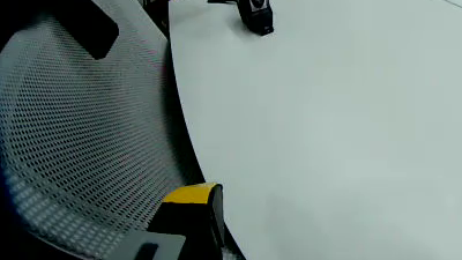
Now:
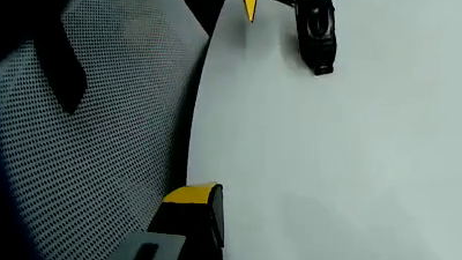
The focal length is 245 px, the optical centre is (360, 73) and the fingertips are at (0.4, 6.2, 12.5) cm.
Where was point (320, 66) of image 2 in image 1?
[264, 28]
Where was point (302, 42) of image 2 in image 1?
[247, 16]
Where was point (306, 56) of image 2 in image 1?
[252, 25]
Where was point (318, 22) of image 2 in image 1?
out of view
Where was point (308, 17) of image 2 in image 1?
out of view
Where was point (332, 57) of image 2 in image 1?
[271, 21]
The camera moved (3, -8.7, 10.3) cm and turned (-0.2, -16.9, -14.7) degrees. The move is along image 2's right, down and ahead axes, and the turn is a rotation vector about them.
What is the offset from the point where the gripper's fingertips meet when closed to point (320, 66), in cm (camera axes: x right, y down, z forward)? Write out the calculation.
Same point in image 1: (264, 28)
Lens distortion: too large to triangulate
Estimated depth ~ 29.9 cm
Right of the camera = (x - centre x) * depth / focal length = (320 - 360) * 29.9 / 245 = -4.9 cm
Down from the camera = (y - centre y) * depth / focal length = (66 - 73) * 29.9 / 245 = -0.9 cm
From the fingertips = (right, down, depth) - fingertips = (-4.9, -0.9, 29.9) - (0.4, 6.2, 12.5) = (-5.3, -7.1, 17.4) cm
Would the fingertips close on that exact spot? no
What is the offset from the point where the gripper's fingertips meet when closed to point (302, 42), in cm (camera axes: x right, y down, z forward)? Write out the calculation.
Same point in image 1: (247, 16)
Lens distortion: too large to triangulate
Estimated depth ~ 30.8 cm
Right of the camera ~ -7.5 cm
Down from the camera ~ -4.1 cm
From the fingertips = (right, down, depth) - fingertips = (-7.5, -4.1, 30.8) - (0.4, 6.2, 12.5) = (-7.9, -10.3, 18.3) cm
Would the fingertips close on that exact spot? no
